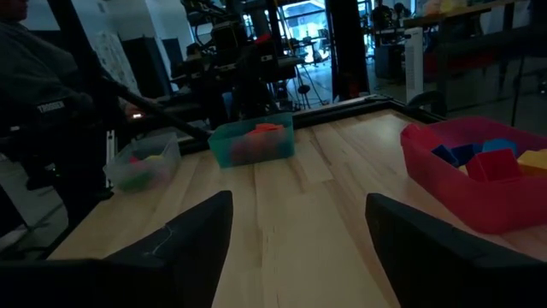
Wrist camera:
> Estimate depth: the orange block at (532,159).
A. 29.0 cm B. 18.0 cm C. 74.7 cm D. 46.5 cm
A
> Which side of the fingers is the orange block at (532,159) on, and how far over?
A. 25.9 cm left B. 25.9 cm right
B
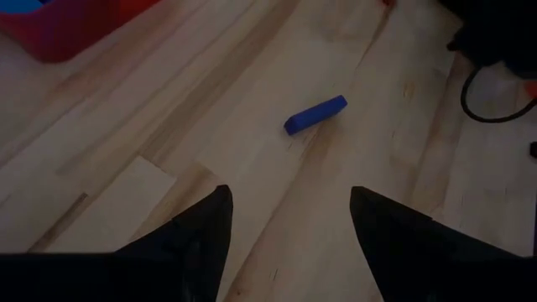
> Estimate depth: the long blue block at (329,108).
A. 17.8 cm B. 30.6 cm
B
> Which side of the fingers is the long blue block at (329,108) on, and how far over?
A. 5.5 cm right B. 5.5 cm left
A
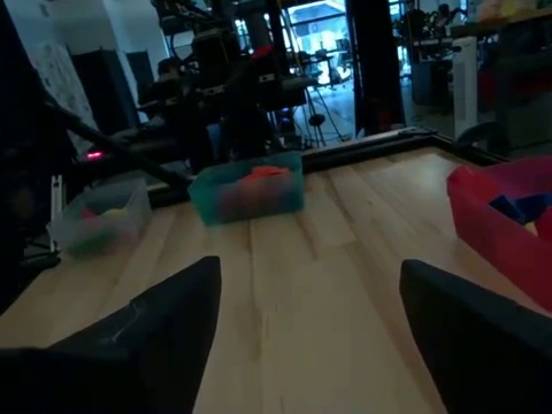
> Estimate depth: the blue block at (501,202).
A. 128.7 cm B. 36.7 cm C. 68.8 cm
B
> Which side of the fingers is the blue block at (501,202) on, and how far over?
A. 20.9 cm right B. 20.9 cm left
A
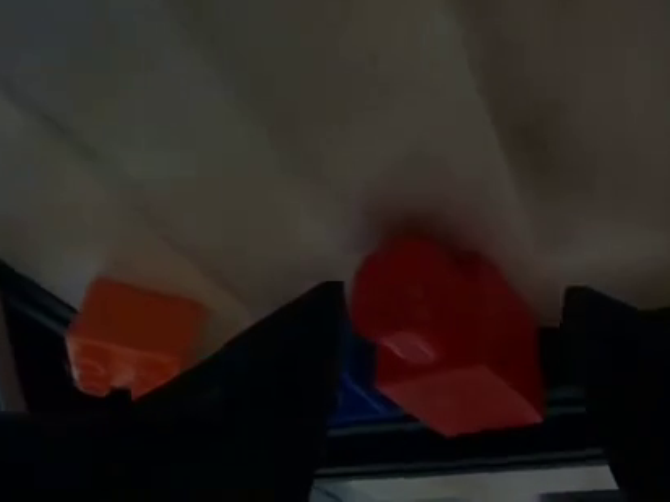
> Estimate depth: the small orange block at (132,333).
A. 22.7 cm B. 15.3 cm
B
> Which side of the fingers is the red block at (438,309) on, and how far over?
0.4 cm left
